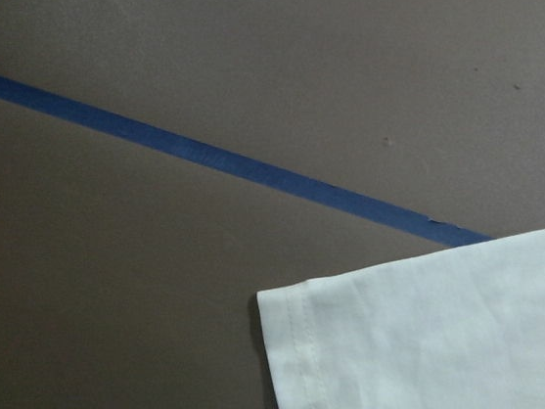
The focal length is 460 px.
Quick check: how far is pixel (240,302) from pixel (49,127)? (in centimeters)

I'd say 11.5 centimeters.

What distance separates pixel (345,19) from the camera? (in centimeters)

Approximately 22.1 centimeters.

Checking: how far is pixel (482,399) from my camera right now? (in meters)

Approximately 0.180 meters.

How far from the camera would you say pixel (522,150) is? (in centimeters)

I'd say 20.7 centimeters.

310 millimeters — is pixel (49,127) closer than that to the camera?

Yep

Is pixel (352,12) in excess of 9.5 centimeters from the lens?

Yep

